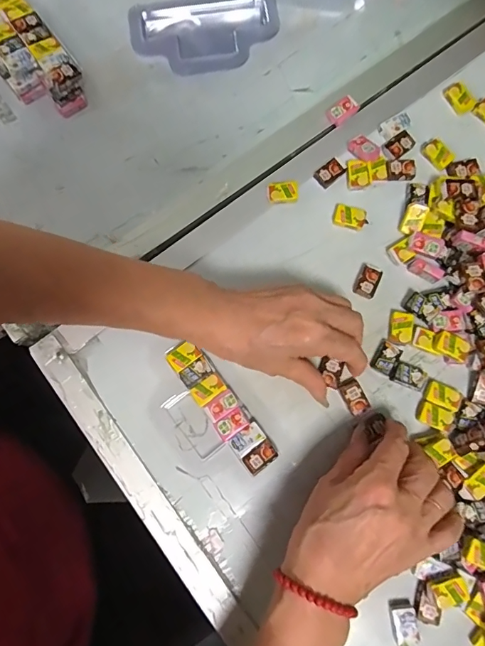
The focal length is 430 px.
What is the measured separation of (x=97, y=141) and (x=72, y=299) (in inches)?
7.75

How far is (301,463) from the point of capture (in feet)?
1.13

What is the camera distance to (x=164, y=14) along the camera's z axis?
0.41 metres

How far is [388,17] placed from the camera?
1.404ft

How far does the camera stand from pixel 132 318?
0.29m

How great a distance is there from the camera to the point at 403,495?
277 mm

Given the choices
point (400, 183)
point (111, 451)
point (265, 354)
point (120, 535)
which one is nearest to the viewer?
point (265, 354)

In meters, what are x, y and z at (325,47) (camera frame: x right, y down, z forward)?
(0.081, -0.270, 0.420)

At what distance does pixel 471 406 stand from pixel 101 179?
0.37 metres

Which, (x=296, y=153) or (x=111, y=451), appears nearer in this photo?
(x=111, y=451)

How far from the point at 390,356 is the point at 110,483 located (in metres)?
0.36

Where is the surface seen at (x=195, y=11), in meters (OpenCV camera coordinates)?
(-0.045, -0.301, 0.413)

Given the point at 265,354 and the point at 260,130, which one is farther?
the point at 260,130

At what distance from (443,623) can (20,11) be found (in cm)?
61.7

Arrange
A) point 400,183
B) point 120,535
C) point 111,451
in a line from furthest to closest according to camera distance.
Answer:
1. point 120,535
2. point 400,183
3. point 111,451

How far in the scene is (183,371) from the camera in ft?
1.14

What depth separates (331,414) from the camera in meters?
0.35

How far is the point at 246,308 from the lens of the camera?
298mm

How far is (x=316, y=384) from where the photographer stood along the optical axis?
0.34m

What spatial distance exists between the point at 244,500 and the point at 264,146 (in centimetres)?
30.8

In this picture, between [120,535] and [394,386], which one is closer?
[394,386]

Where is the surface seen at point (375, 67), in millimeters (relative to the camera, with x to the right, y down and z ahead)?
(128, -246, 414)

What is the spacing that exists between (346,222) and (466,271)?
0.340 feet
